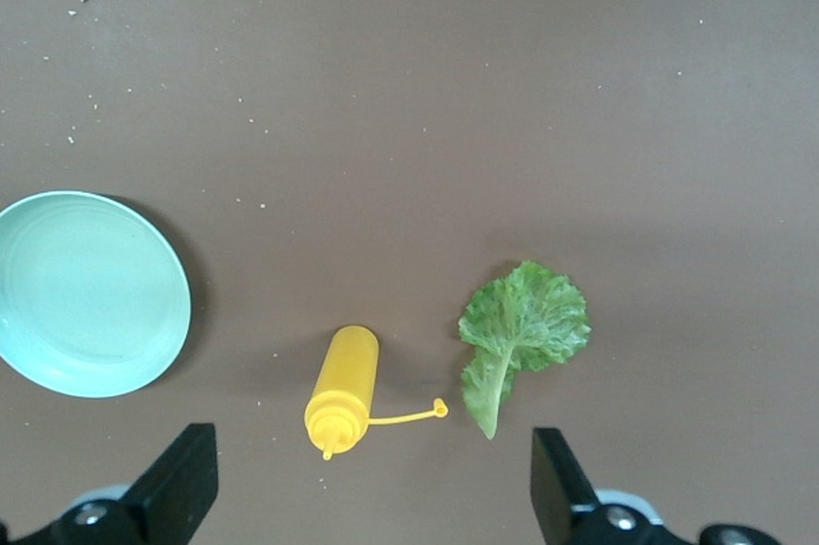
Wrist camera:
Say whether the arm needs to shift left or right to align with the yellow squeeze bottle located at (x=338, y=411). Left.
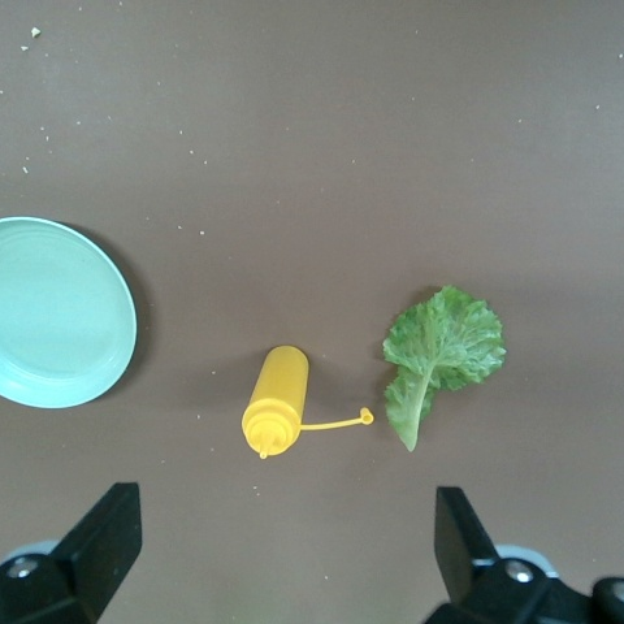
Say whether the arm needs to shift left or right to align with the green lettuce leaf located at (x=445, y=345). Right.
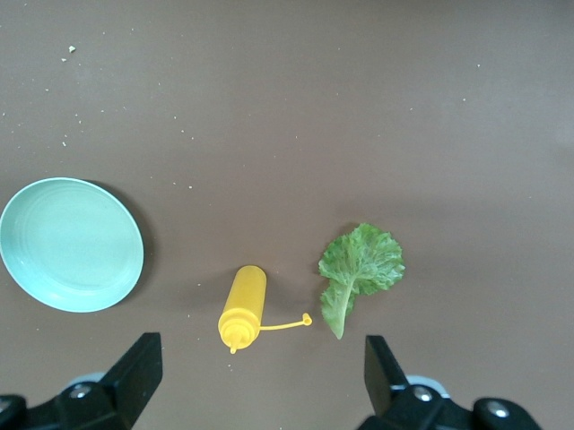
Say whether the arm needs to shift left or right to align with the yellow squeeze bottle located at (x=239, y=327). Left.
